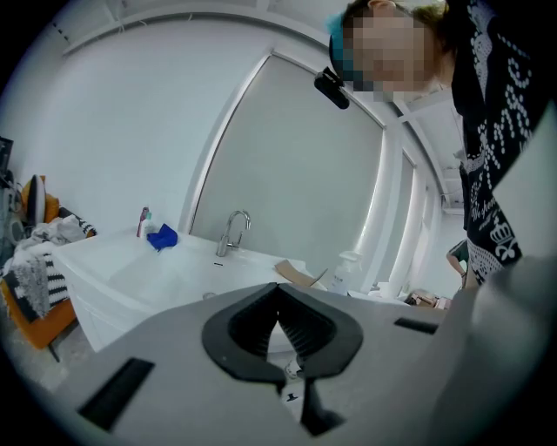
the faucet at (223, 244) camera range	617 millimeters.
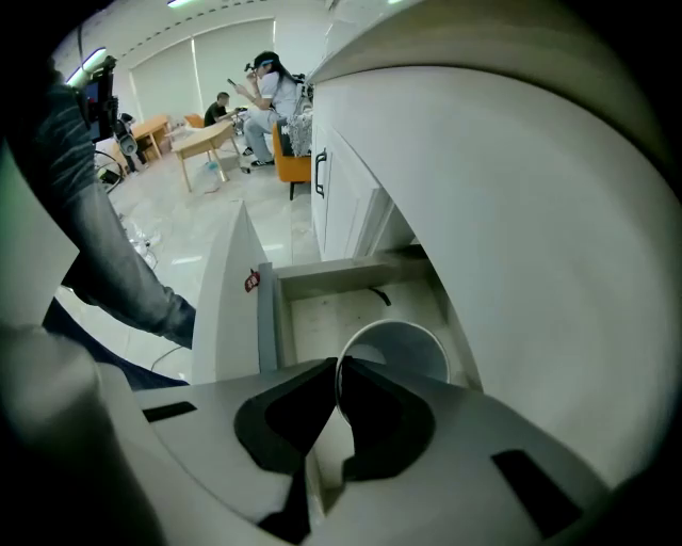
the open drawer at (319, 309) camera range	200 millimeters.
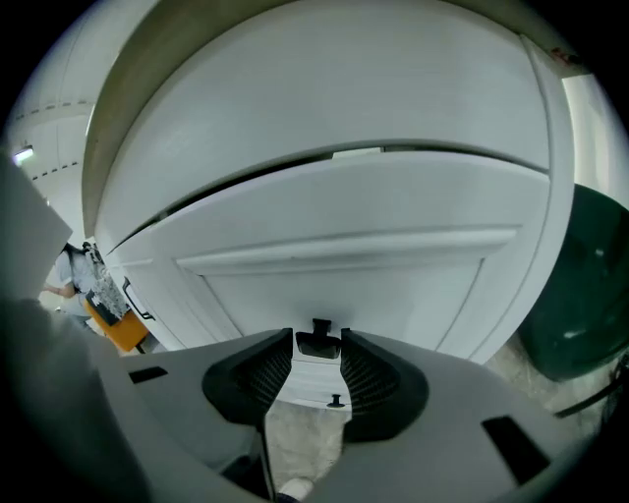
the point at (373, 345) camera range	77 millimeters.
